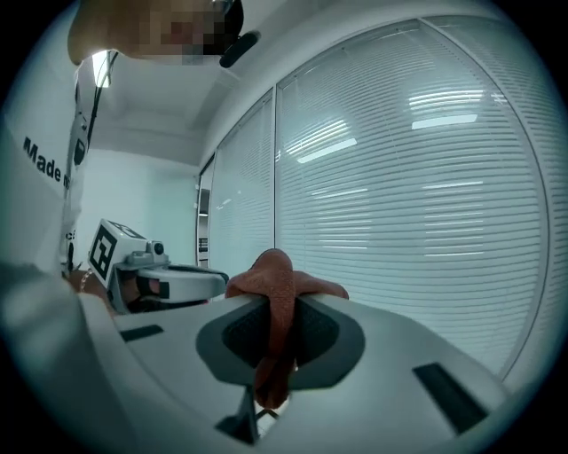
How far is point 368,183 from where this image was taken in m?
0.388

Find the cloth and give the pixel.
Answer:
(274,274)

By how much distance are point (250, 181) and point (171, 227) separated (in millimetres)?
1689

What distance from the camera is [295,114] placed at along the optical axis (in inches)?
23.54

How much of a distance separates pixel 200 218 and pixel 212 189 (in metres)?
0.899

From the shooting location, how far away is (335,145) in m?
0.463

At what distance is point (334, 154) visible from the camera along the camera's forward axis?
46.7cm

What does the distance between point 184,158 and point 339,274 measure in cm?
258.0

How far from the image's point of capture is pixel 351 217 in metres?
0.429

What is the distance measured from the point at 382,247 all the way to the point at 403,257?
0.068m

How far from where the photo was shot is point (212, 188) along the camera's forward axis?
1316 mm

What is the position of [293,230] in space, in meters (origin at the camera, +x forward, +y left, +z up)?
(0.586, -0.035, -0.022)

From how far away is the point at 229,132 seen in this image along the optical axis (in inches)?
44.01

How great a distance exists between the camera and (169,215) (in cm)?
161.3

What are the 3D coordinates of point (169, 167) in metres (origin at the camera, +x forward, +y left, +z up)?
(1.585, 1.777, 0.907)

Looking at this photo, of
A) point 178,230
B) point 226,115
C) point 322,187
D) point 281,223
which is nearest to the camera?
point 322,187

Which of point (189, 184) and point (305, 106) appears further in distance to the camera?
point (189, 184)
